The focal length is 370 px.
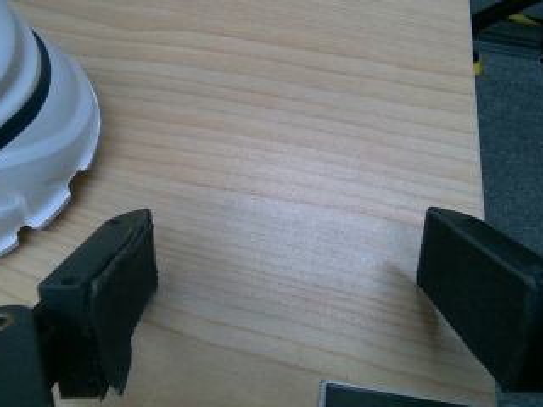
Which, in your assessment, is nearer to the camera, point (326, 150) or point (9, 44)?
point (9, 44)

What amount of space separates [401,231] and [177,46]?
115mm

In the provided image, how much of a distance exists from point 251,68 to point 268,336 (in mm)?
103

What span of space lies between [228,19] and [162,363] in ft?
0.46

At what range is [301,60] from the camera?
0.15 metres

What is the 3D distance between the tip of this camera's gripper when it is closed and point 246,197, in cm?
1.6

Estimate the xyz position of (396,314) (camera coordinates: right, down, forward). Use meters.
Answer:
(0.034, 0.030, 0.102)

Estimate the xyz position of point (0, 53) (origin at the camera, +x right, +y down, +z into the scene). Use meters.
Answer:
(-0.066, -0.037, 0.086)

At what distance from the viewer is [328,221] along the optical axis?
0.12 m

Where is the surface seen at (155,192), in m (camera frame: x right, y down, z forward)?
(-0.037, -0.004, 0.117)

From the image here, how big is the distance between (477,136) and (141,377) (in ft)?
0.44

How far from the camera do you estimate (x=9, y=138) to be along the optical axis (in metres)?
0.09

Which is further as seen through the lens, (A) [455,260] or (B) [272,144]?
(B) [272,144]

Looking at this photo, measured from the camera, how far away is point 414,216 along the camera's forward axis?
0.12 metres

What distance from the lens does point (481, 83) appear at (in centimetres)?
102.6

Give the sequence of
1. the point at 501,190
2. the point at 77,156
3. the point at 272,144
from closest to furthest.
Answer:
the point at 77,156, the point at 272,144, the point at 501,190

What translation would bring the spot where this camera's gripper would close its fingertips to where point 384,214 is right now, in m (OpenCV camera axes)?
(0.031, -0.003, 0.005)

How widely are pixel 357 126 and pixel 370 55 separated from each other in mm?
41

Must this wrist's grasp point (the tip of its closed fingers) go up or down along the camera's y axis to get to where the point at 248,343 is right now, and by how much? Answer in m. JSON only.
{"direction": "down", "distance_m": 0.030}

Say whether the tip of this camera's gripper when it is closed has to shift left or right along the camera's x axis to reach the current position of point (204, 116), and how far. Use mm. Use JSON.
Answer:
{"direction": "left", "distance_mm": 29}

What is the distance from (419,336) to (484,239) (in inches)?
1.53

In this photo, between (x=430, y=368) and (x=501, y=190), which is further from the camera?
(x=501, y=190)

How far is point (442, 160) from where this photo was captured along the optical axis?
129mm

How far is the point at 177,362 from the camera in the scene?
9.3 cm

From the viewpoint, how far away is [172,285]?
10.2 centimetres

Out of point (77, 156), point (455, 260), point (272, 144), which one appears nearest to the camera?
point (455, 260)

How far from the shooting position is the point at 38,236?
0.11 m
